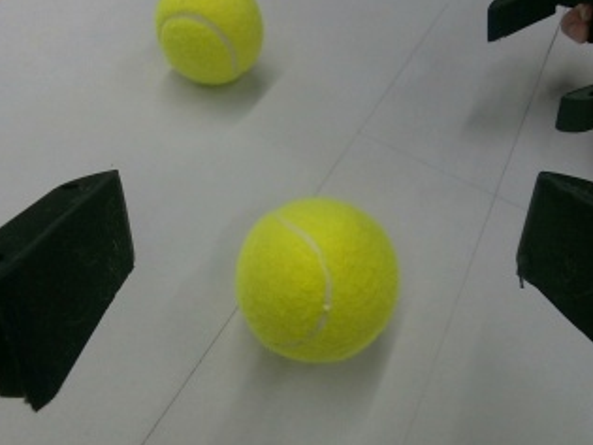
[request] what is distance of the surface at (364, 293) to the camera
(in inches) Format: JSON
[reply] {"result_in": 5.6}
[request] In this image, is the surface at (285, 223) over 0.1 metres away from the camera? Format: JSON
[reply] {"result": true}
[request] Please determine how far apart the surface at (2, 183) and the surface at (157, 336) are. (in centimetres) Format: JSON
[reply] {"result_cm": 12.7}
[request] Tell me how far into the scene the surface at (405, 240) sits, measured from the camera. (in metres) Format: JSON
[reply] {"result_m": 0.222}
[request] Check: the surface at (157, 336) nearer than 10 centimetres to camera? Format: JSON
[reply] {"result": false}
